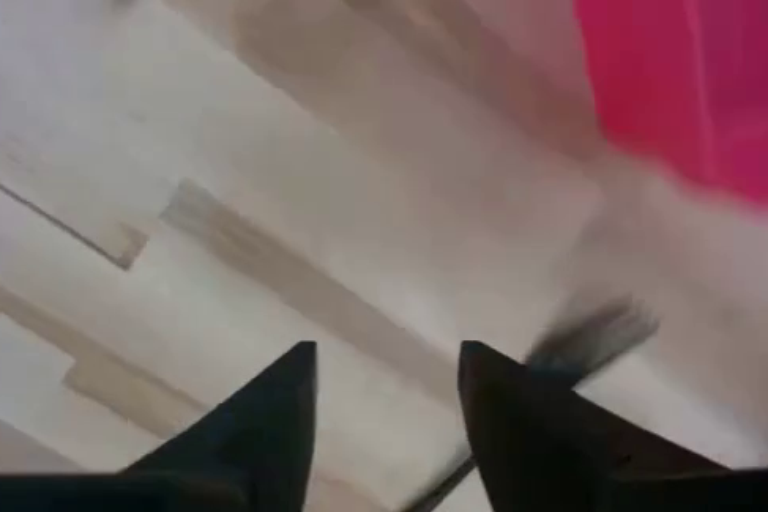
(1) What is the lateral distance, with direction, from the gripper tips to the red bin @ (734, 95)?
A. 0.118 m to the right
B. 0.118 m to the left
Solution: A. 0.118 m to the right
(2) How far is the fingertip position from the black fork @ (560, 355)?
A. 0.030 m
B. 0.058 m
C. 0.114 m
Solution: C. 0.114 m
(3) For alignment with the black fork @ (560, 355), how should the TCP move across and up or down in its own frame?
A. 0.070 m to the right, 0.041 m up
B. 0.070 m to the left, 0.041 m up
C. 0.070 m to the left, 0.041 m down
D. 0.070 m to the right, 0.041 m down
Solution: D. 0.070 m to the right, 0.041 m down
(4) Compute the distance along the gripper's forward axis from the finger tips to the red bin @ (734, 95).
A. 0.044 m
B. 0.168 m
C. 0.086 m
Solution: C. 0.086 m
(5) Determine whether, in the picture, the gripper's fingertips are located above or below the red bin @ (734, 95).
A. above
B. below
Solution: B. below
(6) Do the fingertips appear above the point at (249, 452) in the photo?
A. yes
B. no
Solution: A. yes
